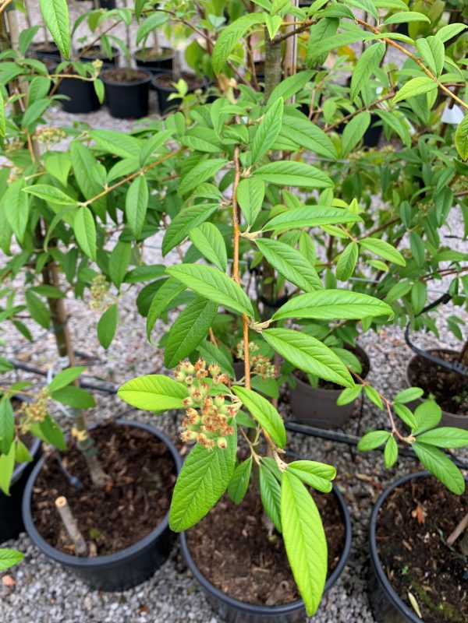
Ranking the black plastic pot seen at (118, 561) and the green leaf seen at (304, 540) by distance from the camera, which comes out farther?
The black plastic pot.
Please, the length of the green leaf seen at (304, 540)?
0.116 m.
How wide should I open the fingers to get around the green leaf seen at (304, 540)?
0.031 m.
For my lab report, what is the width of the black plastic pot seen at (118, 561)?
0.262 m.
How far is it from the green leaf seen at (304, 540) over to the black plastic pot seen at (118, 561)?
0.600 m.
